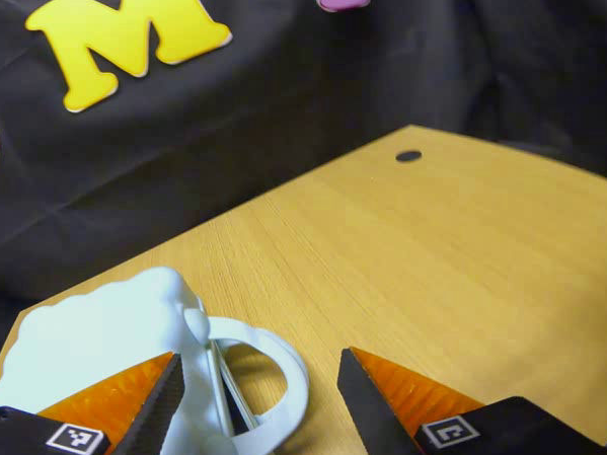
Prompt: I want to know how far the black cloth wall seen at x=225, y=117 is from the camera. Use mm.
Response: 539 mm

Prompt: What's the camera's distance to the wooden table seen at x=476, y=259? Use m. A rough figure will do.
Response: 0.32 m

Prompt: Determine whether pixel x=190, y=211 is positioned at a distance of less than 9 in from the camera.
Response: no

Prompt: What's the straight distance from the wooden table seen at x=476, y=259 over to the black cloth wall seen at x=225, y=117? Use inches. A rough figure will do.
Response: 19 in

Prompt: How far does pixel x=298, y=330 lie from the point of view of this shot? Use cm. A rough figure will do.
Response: 32 cm

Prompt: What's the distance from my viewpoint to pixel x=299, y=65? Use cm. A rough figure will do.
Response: 54 cm

